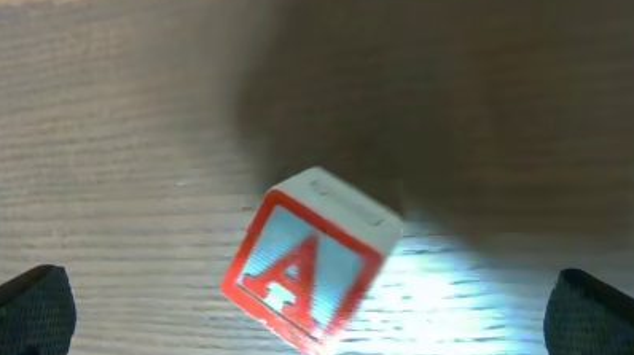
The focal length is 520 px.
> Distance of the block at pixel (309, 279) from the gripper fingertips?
~16 mm
